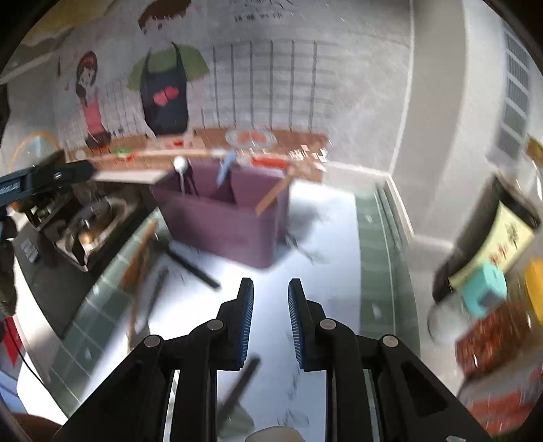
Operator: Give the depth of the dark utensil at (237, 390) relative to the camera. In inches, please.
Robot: 7 inches
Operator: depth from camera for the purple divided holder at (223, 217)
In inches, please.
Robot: 9 inches
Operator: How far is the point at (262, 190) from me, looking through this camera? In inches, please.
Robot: 11 inches
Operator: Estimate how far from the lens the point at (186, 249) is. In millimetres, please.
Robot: 313 millimetres
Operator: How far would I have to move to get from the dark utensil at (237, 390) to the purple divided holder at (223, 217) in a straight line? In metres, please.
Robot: 0.19 metres
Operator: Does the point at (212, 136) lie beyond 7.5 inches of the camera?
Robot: Yes
